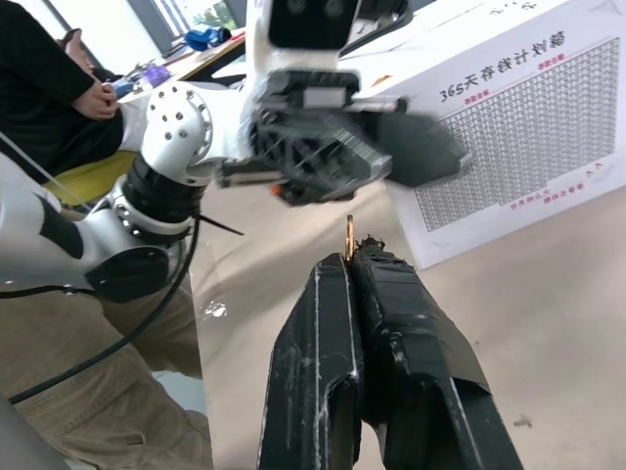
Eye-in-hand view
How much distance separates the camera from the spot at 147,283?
12.2 inches.
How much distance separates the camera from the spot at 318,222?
15.2 inches.
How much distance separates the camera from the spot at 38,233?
9.9 inches.
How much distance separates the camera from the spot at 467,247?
11.0 inches.
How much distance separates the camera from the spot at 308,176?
5.7 inches.
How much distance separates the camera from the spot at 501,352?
8.7 inches.
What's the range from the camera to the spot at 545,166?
9.8 inches.
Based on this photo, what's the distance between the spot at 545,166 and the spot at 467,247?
2.9 inches.
